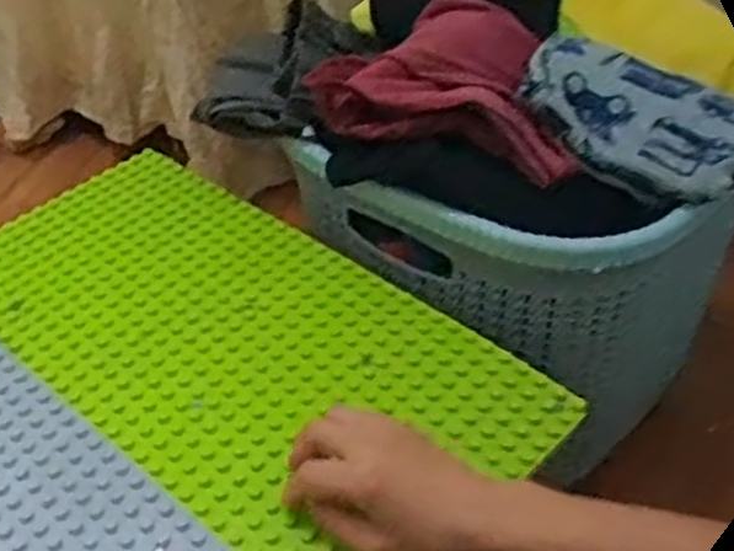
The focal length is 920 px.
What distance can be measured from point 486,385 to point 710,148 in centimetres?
26.0

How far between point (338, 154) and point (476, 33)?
0.587ft

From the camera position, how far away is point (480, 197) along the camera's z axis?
773 mm

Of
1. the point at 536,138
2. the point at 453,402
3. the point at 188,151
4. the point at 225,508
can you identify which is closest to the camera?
the point at 225,508

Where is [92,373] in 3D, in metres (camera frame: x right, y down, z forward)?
(-0.205, 0.073, 0.678)

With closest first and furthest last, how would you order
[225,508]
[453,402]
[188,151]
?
[225,508]
[453,402]
[188,151]

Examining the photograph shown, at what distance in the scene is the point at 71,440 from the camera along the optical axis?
0.63 m

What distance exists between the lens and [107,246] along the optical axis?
2.600ft

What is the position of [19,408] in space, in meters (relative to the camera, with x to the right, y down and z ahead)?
(-0.252, 0.097, 0.655)

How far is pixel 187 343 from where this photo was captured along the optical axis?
2.322 ft

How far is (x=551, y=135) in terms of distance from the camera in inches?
29.78

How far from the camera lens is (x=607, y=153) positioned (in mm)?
747

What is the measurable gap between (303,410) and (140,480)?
122mm

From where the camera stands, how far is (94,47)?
1.32 metres

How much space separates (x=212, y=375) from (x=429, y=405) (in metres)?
0.16

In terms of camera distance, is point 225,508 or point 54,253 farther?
point 54,253

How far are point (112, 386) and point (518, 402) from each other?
294 mm

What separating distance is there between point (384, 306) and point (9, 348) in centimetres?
29.6

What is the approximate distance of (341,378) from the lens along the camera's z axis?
2.224ft

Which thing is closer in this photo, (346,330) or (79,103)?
(346,330)

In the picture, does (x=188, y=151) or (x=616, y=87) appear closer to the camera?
(x=616, y=87)

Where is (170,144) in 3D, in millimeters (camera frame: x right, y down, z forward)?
(-307, -205, 1424)

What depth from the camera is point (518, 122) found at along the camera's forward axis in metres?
0.75
